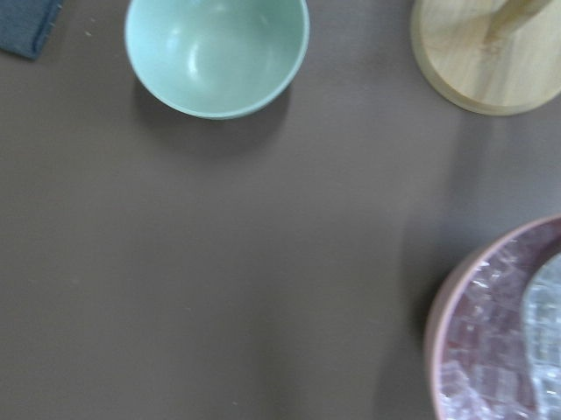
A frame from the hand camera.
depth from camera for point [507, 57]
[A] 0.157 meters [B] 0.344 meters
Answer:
B
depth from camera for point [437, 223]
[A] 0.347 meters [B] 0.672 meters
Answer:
A
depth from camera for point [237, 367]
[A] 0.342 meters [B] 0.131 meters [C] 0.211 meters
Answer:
A
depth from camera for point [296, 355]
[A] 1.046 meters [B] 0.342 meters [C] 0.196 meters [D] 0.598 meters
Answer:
B
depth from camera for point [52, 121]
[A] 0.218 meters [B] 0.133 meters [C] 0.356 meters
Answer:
C
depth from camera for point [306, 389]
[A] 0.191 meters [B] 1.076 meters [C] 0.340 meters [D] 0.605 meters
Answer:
C
